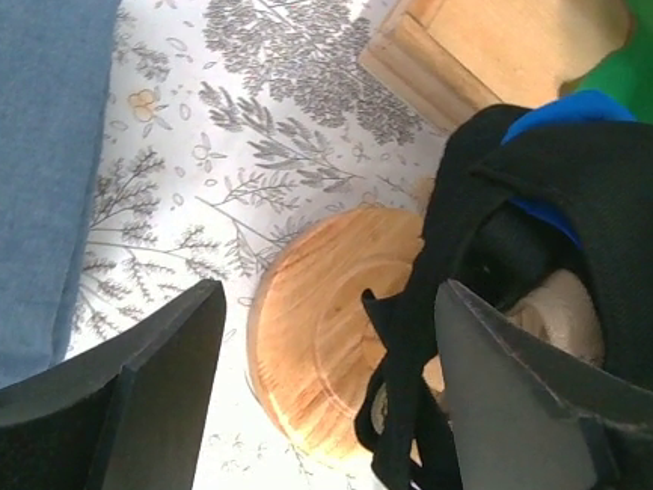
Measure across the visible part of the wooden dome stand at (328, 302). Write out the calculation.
Real span ≈ 13.3 cm
Endpoints: (294, 445), (351, 210)
Span in the image = √((351 − 294)² + (445 − 210)²) = 242 px
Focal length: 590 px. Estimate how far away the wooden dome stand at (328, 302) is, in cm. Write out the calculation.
Depth = focal length × real span ÷ span in the image = 590 × 13.3 ÷ 242 = 32.4 cm
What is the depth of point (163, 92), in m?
0.32
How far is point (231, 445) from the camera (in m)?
0.32
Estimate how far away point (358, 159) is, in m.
0.37
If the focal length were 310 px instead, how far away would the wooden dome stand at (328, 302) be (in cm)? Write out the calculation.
Depth = focal length × real span ÷ span in the image = 310 × 13.3 ÷ 242 = 17.0 cm
